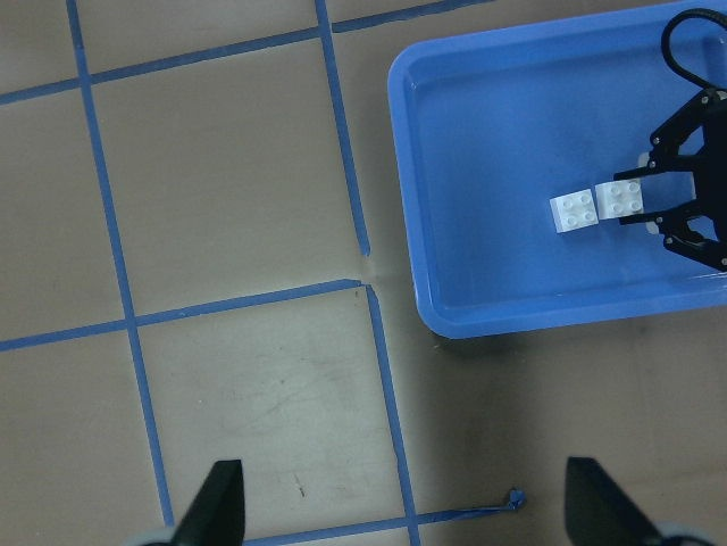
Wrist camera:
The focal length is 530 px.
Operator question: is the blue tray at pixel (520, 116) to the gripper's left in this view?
no
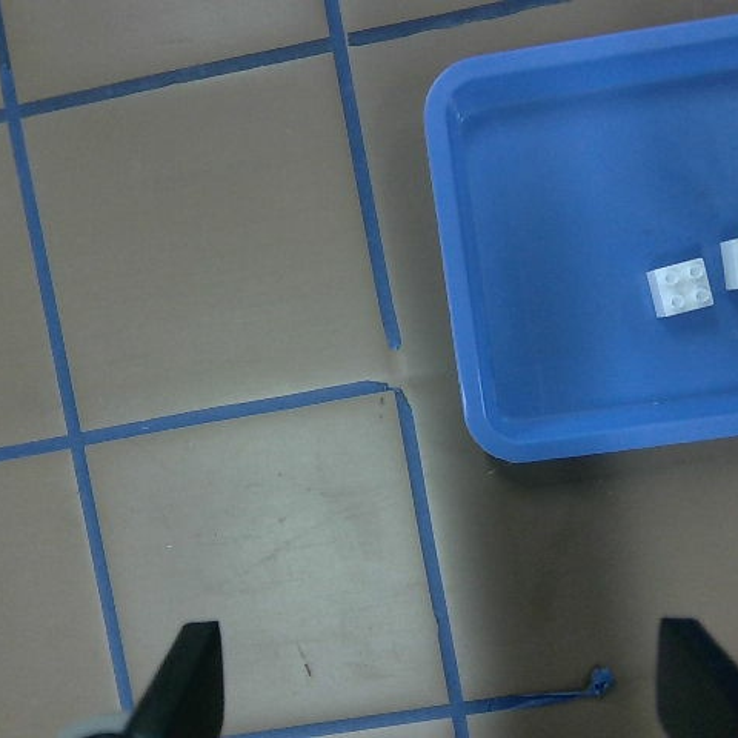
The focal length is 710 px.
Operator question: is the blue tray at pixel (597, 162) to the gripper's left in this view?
no
